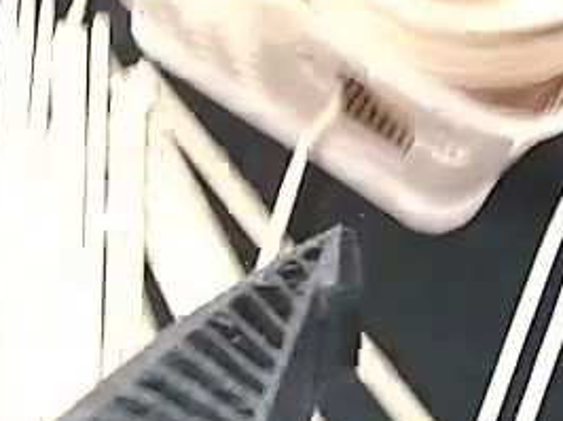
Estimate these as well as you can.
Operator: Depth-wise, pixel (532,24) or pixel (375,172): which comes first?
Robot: pixel (532,24)
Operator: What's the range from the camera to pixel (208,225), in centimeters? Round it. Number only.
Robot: 33
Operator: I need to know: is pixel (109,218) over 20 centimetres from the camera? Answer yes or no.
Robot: yes
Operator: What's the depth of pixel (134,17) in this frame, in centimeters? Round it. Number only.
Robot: 34
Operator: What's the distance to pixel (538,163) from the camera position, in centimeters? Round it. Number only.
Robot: 33
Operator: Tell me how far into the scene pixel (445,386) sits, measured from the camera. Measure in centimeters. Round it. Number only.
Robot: 32
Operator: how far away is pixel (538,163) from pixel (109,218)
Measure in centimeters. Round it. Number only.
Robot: 15
